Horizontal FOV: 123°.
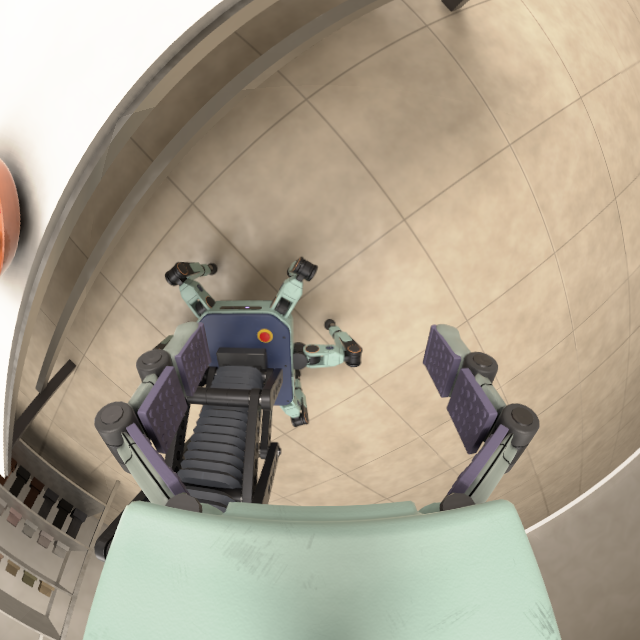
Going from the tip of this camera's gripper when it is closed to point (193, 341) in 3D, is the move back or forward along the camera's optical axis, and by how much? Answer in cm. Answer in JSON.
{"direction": "back", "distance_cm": 1.9}

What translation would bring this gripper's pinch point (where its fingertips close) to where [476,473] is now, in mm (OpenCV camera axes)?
(42, 30, -76)

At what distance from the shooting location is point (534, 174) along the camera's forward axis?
897mm

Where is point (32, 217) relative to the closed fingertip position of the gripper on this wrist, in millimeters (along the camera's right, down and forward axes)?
(-344, -134, 85)

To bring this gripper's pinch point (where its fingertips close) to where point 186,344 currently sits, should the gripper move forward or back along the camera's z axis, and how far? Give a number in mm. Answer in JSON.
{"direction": "back", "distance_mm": 24}

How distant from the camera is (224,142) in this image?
869 mm

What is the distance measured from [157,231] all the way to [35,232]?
2.830ft

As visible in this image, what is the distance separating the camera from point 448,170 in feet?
3.016

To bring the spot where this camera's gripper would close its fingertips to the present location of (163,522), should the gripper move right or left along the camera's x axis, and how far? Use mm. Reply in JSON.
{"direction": "left", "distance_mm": 26}

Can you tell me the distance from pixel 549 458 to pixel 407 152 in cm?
272.5

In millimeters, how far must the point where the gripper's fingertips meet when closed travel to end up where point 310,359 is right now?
847

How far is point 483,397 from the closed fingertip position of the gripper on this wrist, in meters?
0.078

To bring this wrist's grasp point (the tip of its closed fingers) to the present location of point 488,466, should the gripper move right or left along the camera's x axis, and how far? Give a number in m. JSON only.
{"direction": "right", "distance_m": 0.047}

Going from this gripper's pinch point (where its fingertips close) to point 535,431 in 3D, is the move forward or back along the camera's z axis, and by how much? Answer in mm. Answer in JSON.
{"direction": "back", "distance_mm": 67}

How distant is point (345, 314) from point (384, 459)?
3.466 ft

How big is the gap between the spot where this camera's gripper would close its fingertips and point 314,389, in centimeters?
128.8

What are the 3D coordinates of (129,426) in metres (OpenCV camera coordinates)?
(-0.058, 0.033, 0.075)

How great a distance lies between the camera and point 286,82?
77.3 centimetres

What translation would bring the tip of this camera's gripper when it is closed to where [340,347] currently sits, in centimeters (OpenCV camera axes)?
(7.4, 8.7, 91.9)

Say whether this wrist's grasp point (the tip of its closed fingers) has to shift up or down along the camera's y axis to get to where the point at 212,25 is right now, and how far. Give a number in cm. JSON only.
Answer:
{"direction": "up", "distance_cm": 28.5}
